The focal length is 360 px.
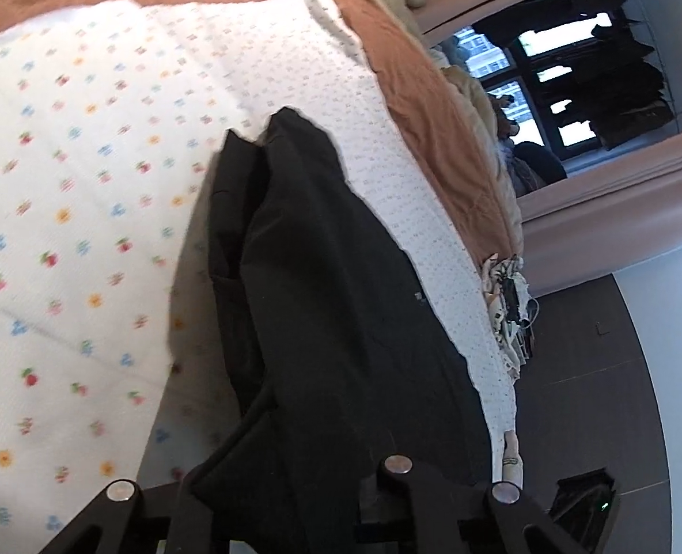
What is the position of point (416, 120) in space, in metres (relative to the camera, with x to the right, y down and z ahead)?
(0.188, -0.381, 0.784)

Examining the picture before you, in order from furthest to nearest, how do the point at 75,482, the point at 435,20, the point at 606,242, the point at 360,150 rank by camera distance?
the point at 606,242, the point at 435,20, the point at 360,150, the point at 75,482

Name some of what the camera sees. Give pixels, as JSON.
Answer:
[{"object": "black garment", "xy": [313, 274]}]

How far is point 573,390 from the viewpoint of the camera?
5.148ft

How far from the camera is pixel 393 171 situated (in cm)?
63.9

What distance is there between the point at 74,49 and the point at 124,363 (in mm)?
220

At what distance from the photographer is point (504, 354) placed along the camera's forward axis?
37.52 inches

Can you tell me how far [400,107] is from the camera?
75.6cm

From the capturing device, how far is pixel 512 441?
74.6 cm

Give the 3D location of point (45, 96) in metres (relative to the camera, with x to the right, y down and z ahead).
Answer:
(-0.169, -0.114, 0.133)

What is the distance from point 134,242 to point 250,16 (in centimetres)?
44.7

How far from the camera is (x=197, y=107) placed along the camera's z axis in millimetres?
249

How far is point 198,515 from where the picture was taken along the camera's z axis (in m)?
0.06

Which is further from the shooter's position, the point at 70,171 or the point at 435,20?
the point at 435,20

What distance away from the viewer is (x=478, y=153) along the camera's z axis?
0.89 meters

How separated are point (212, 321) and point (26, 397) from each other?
0.12 metres

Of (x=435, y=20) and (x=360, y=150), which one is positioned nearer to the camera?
(x=360, y=150)

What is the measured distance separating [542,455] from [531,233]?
1174mm
